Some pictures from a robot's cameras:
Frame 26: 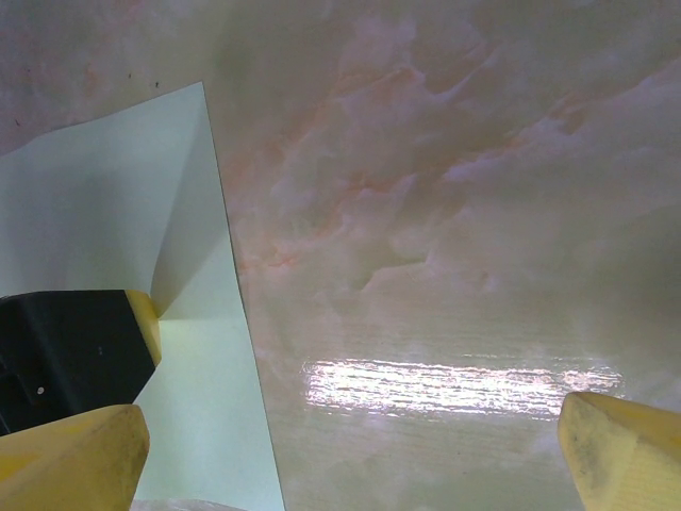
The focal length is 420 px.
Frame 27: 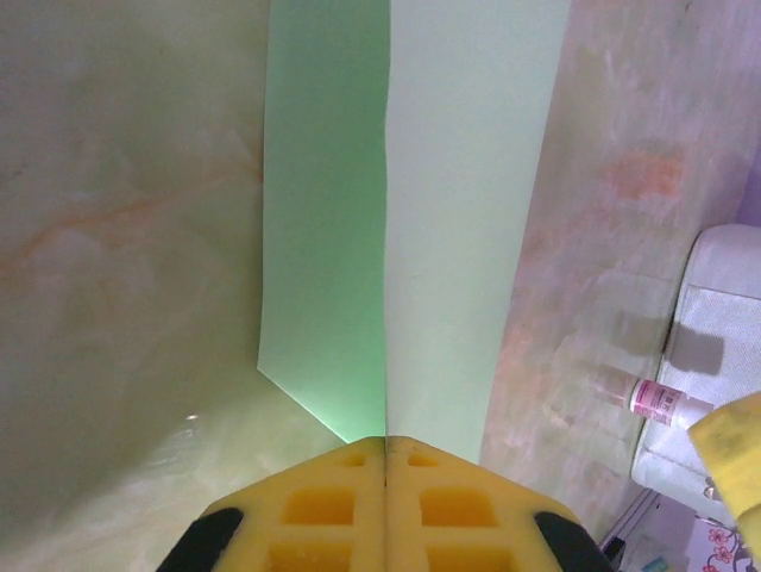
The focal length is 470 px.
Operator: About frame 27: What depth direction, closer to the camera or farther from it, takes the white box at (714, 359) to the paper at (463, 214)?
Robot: closer
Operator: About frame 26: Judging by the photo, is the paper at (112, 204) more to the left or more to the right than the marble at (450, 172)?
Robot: left
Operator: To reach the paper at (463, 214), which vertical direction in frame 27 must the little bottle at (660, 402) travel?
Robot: up
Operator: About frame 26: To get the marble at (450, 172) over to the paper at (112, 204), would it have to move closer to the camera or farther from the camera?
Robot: farther
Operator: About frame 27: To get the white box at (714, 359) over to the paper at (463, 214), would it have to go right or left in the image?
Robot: left
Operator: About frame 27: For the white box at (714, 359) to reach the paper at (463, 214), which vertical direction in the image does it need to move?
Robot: up
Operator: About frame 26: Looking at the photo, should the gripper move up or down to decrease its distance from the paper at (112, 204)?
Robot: up
